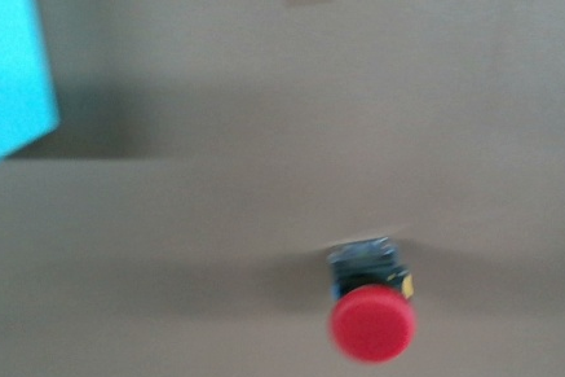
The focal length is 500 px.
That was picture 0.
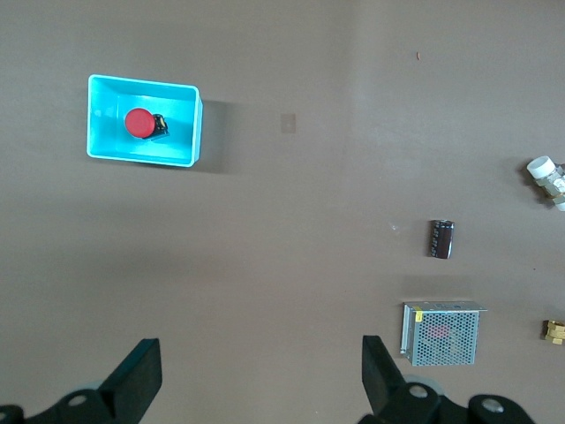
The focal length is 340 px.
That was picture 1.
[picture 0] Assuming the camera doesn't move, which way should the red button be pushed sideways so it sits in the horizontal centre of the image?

left

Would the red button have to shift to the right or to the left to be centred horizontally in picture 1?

right

